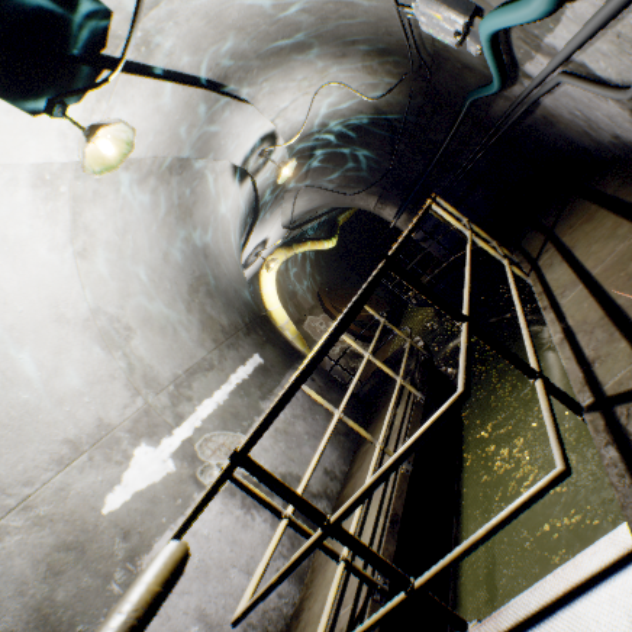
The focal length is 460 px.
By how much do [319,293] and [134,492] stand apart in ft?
42.4

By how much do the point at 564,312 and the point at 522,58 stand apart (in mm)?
2035

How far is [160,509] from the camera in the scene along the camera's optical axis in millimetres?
4205

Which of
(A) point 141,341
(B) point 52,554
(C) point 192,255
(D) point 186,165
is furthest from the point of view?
(C) point 192,255

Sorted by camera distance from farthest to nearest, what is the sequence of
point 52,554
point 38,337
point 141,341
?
point 141,341 > point 38,337 > point 52,554

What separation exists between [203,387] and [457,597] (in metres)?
3.34

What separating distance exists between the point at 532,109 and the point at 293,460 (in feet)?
15.7

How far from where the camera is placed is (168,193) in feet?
18.4

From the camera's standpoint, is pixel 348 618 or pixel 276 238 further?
pixel 276 238

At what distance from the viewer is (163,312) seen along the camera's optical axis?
18.2ft

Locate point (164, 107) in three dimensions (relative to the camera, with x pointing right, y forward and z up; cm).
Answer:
(-140, 447, 196)

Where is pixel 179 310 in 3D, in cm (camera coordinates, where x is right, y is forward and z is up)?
(-161, 578, 7)

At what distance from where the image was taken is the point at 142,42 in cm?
378

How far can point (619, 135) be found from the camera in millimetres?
3534

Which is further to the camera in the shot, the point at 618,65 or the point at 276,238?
the point at 276,238

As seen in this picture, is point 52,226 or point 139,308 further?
point 139,308

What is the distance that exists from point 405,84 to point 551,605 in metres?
6.62

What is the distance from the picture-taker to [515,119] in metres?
5.00

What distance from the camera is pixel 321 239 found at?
14.9m

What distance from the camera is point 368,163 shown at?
377 inches

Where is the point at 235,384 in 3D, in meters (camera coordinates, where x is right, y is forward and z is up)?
(-0.95, 5.84, -0.83)

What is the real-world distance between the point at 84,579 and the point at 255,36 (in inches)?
193

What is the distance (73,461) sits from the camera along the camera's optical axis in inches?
159
